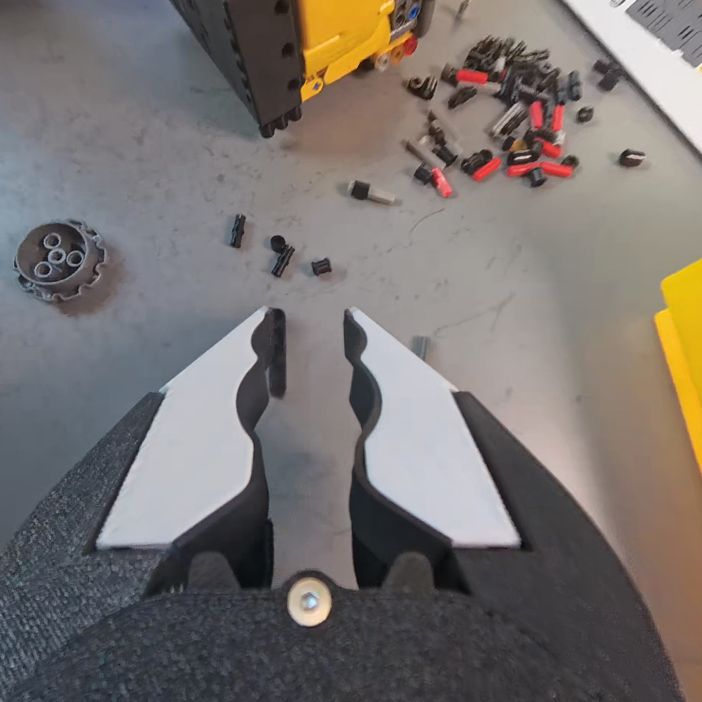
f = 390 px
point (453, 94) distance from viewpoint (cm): 22.1
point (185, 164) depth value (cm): 19.0
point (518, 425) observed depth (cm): 18.2
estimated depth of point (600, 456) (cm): 18.3
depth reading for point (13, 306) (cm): 16.1
